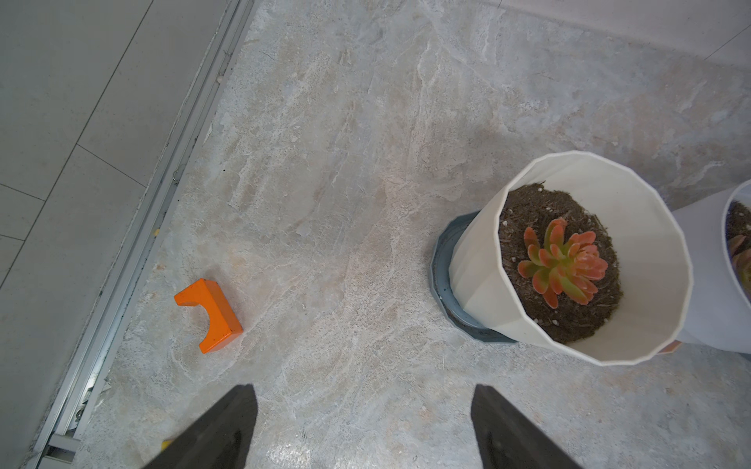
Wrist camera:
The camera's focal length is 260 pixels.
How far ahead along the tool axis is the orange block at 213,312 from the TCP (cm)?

13.2

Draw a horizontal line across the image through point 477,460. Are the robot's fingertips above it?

yes

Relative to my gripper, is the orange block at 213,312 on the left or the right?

left

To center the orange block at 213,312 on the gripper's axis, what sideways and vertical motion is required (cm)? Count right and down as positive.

[-14.2, 7.5]

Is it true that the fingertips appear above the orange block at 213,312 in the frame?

no

